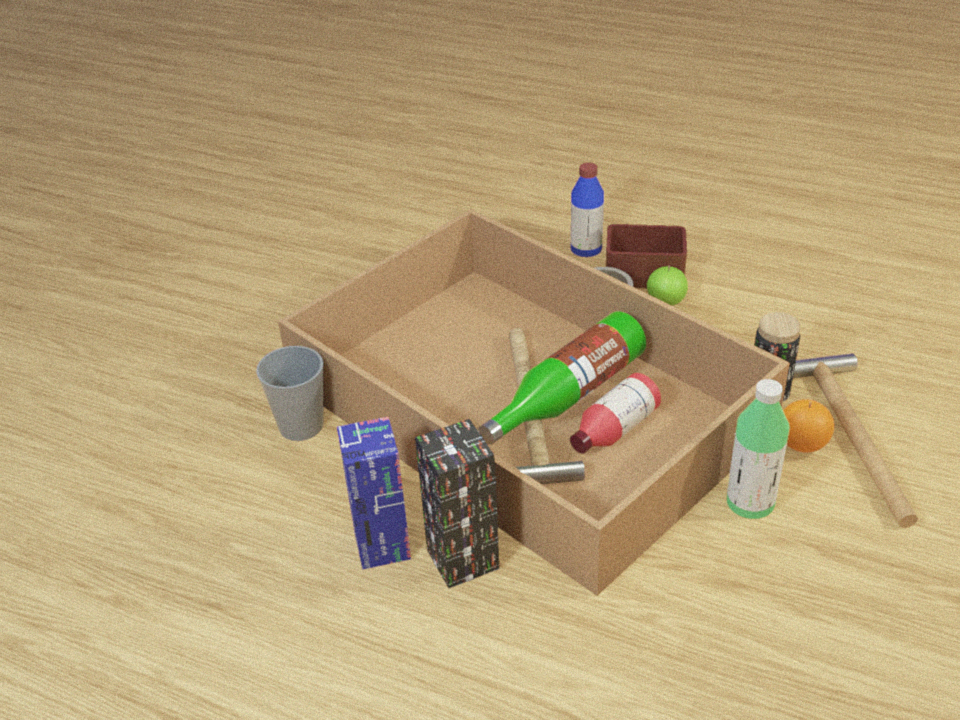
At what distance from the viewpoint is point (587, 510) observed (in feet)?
4.81

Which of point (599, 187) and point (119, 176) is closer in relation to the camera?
point (599, 187)

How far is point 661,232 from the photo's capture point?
6.128 feet

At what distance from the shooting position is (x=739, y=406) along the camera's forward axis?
4.712 ft

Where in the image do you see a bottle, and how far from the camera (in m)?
[587, 213], 1.864 m

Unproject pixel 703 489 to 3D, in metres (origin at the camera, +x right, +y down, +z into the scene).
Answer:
(0.294, 0.170, 1.467)

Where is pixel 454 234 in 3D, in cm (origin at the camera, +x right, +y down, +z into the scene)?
(-4.1, -20.4, 181.4)

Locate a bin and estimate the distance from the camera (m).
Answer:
(645,244), 1.886 m

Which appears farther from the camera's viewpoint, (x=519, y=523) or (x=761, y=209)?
(x=761, y=209)

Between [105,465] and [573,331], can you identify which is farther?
[573,331]

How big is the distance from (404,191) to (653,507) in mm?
965

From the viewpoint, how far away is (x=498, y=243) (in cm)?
180.8

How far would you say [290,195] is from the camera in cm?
211.9

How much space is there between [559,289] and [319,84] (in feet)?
3.31

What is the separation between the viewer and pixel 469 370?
1695mm

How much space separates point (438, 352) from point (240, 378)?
1.003ft

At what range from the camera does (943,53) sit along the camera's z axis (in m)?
2.48

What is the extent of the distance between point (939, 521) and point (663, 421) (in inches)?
15.11

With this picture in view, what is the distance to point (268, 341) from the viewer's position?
5.824 feet
